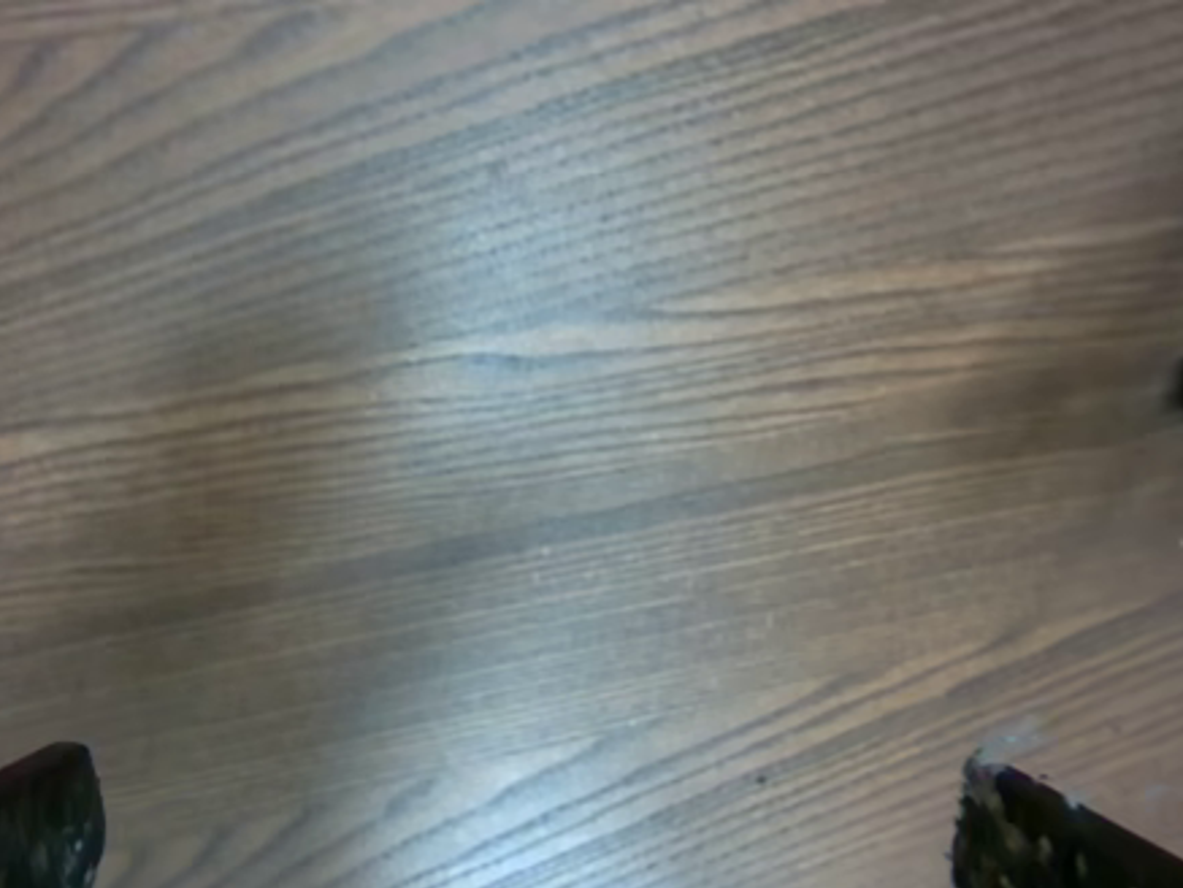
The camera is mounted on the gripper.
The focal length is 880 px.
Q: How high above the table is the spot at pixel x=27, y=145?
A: 0.0 centimeters.
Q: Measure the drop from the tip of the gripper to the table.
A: 24.0 centimeters.
